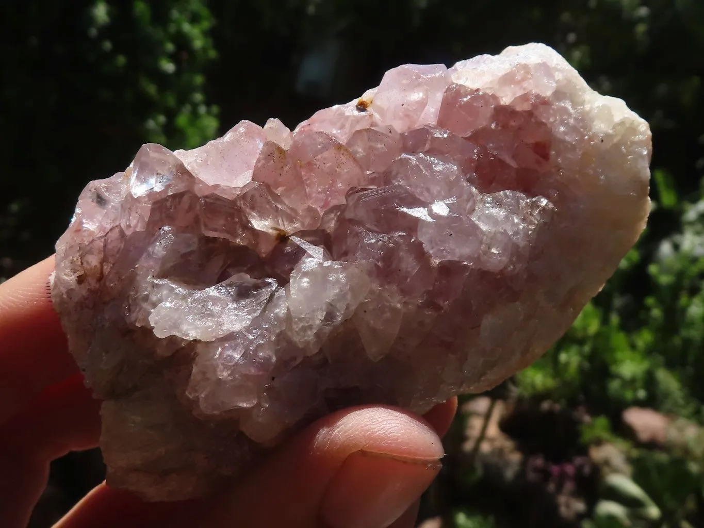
The object referred to as the crystal specimen is roughly 88 mm long.
From the lens, the crystal specimen is about 126 mm away.
